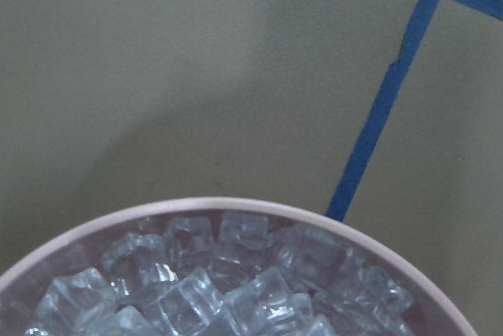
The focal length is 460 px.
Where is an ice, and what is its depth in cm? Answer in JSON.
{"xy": [76, 299], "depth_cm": 18.9}
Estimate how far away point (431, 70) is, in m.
0.236
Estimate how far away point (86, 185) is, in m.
0.240
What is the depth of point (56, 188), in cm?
24.0
